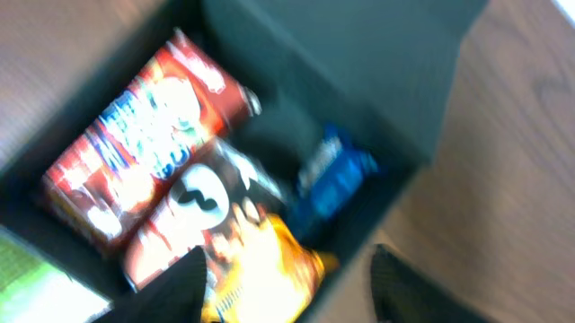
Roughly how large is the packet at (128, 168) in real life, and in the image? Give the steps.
Real size ~ 13.7 cm
Edges: (74, 227), (220, 68)
Size in pixels = sqrt((220 - 74)**2 + (227 - 68)**2) = 216 px
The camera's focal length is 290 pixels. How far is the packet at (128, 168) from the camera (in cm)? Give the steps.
Distance from the camera = focal length * real size / size in pixels = 290 * 13.7 / 216 = 18.4 cm
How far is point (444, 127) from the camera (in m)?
0.302
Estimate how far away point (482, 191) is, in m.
0.310
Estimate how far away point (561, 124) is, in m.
0.336
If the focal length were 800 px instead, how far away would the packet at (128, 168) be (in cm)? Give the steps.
Distance from the camera = focal length * real size / size in pixels = 800 * 13.7 / 216 = 50.7 cm
